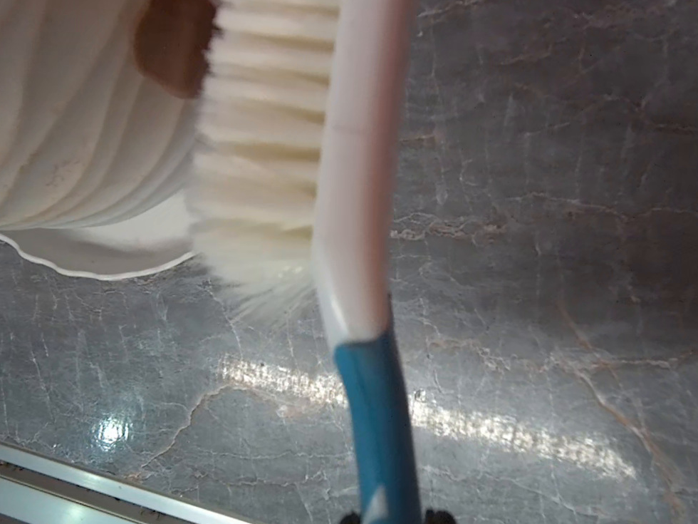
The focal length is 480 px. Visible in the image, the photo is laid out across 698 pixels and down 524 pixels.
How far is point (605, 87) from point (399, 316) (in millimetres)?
121

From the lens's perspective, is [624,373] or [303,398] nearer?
[624,373]

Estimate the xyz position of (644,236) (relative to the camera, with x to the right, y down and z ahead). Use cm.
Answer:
(11.8, -1.0, 18.0)

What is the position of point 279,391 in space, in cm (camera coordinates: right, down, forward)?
(-3.2, 5.8, 23.2)

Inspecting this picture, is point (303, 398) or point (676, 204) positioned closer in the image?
point (676, 204)

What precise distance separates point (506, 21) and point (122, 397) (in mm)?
249

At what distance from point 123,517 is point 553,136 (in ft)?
0.915

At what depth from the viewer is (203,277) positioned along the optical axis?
0.792 feet

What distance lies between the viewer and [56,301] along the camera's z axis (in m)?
0.269

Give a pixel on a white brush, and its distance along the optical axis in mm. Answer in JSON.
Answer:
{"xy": [360, 71], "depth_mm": 73}

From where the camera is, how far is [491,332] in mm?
200

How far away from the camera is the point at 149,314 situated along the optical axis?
0.252 metres

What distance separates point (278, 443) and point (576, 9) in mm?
220

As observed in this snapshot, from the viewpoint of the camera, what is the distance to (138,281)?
253 mm

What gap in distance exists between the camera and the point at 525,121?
0.630 feet

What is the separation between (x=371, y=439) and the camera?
0.071 metres

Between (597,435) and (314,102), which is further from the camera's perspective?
(597,435)

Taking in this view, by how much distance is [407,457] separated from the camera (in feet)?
0.234
